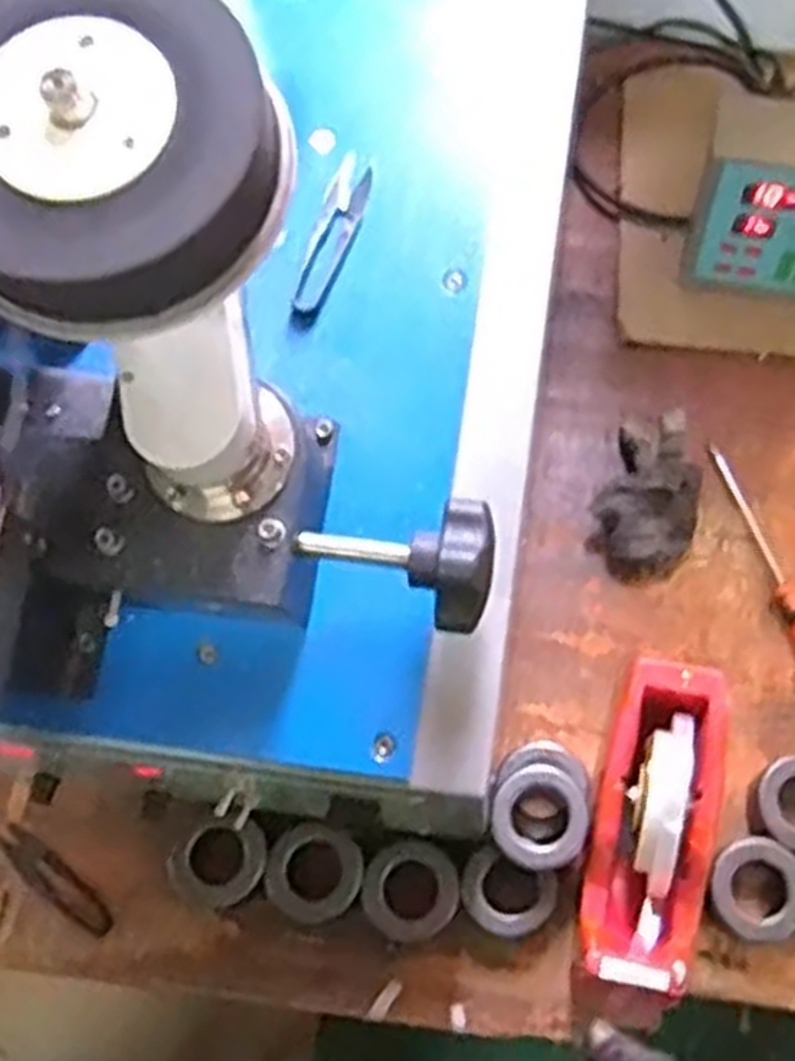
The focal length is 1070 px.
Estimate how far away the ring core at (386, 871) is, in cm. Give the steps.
Edges: (410, 838), (410, 943)
Real span: about 6.8 cm
Apparent span = 943 - 838 = 105 px
Depth = focal length * real span / apparent span = 1070 * 6.8 / 105 = 69.3 cm
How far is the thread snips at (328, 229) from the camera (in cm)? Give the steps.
Edges: (355, 157), (298, 323)
Real span: about 10.0 cm
Apparent span = sqrt((355 - 298)^2 + (323 - 157)^2) = 176 px
Depth = focal length * real span / apparent span = 1070 * 10.0 / 176 = 60.8 cm
